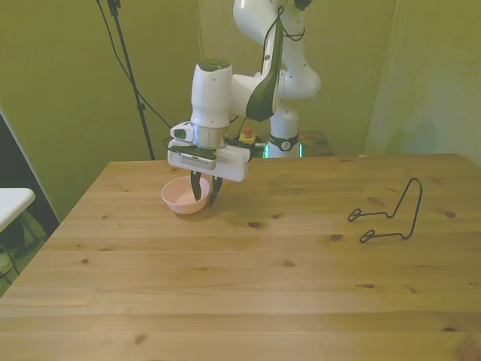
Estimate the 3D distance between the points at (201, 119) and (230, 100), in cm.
7.5
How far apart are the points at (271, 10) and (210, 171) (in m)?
0.408
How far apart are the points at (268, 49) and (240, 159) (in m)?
0.265
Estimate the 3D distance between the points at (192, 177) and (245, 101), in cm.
23.0
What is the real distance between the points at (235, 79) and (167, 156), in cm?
24.3
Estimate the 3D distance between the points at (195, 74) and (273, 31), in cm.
23.2
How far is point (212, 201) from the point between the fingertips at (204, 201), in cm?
3.2
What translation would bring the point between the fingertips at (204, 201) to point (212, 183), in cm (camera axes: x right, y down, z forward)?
2.6, -4.8, -4.5
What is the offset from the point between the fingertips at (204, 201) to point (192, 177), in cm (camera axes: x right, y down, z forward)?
-2.6, -6.3, -3.4
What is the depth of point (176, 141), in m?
0.695
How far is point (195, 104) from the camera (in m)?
0.627
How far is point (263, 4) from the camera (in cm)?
70.1
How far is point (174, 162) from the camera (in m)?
0.733
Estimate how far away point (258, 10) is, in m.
0.700
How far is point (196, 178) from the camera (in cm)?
74.2
